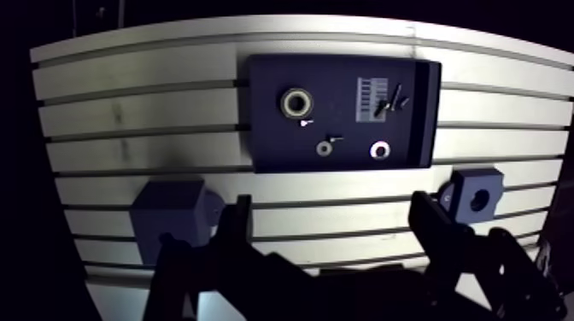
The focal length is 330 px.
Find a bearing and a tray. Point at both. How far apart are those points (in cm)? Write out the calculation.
Bearing: at (295, 103), depth ≈ 34.8 cm
Tray: at (342, 71), depth ≈ 33.9 cm
Gap in the image plane ≈ 6.1 cm
Depth gap = 34.8 - 33.9 = 0.9 cm
Total distance = √(gap in the image plane² + depth gap²) = √(6.1² + 0.9²) = 6.2 cm
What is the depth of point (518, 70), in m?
0.34
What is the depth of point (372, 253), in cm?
43.7
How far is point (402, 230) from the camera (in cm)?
43.0
